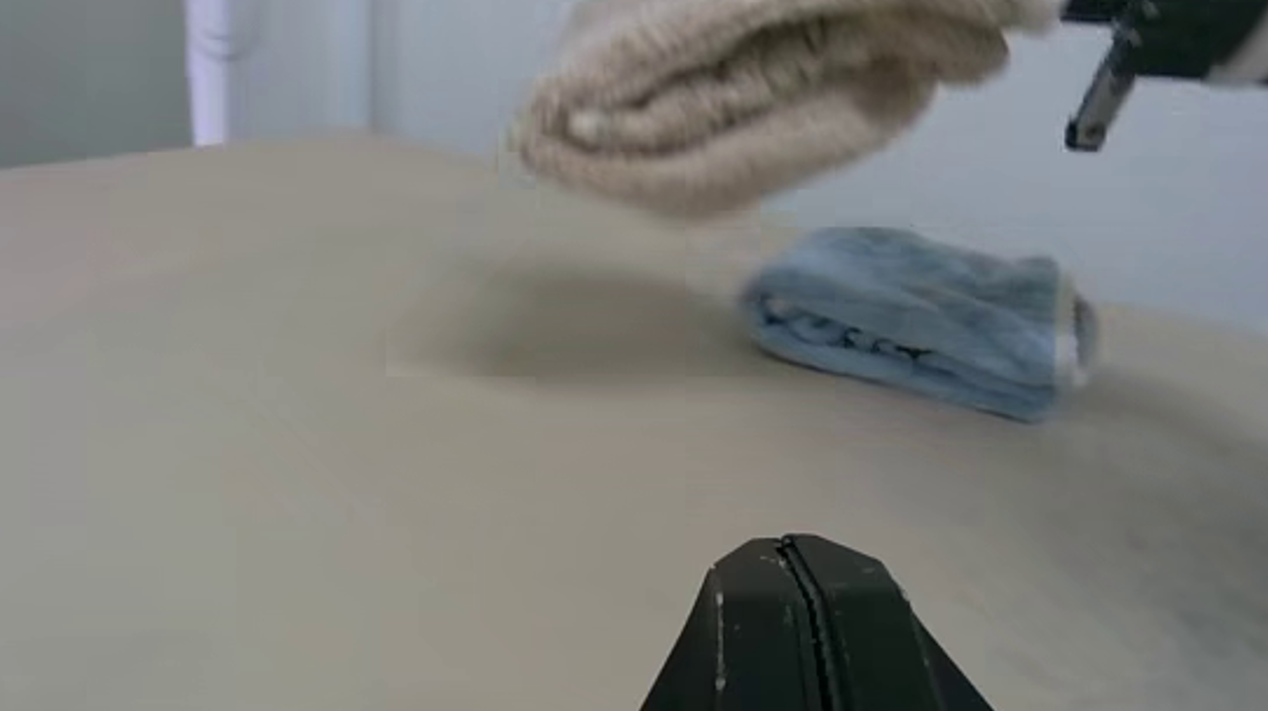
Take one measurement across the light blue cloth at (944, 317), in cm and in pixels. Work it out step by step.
Real size ≈ 15.1 cm
Edge pixels: (759, 271), (1092, 354)
Size in the image = √((1092 - 759)² + (354 - 271)²) = 343 px
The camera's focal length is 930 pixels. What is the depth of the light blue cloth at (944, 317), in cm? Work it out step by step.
Distance from the camera = focal length × real size / size in the image = 930 × 15.1 / 343 = 40.9 cm
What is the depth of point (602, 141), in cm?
26.8
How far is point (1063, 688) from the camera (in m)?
0.231
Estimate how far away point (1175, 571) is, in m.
0.296
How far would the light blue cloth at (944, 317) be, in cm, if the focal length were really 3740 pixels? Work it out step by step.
Distance from the camera = focal length × real size / size in the image = 3740 × 15.1 / 343 = 164.6 cm
